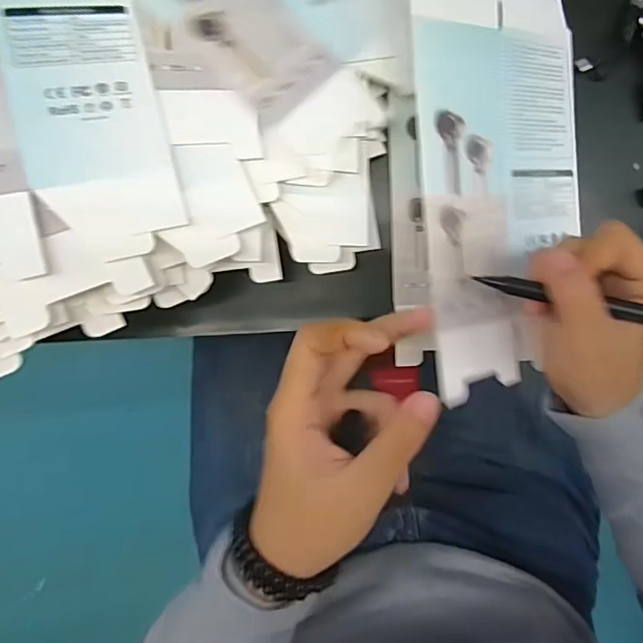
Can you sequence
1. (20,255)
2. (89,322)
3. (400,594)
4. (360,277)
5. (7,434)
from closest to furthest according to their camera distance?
(20,255)
(89,322)
(360,277)
(400,594)
(7,434)

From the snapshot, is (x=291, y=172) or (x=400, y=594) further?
(x=400, y=594)

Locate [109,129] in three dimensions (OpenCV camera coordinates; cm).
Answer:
(-9.4, -9.0, 24.5)

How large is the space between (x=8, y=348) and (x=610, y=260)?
0.27m

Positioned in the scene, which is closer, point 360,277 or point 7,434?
point 360,277

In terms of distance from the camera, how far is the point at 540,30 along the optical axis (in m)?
0.27

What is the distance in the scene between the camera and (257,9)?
0.26 meters

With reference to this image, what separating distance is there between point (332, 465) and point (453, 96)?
0.20m

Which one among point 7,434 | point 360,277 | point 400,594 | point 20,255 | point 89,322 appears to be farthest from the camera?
point 7,434

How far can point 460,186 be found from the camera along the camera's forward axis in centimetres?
25.8

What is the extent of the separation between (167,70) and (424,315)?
6.93 inches

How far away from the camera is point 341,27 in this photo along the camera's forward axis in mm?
269

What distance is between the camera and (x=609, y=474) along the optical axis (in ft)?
0.96

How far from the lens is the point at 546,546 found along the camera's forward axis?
43.8 centimetres

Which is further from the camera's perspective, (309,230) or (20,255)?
(309,230)

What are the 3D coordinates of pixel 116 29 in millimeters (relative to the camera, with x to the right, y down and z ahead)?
(-96, -141, 248)

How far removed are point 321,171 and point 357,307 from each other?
0.10m

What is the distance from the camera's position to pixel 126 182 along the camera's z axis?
0.25 metres

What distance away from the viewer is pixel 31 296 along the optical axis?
0.793ft

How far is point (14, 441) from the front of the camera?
1.94 meters

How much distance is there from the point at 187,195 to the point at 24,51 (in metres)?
0.09

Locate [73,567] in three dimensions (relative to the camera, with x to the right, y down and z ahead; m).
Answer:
(-0.770, 0.772, 1.987)

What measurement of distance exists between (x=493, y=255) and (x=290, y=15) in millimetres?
172
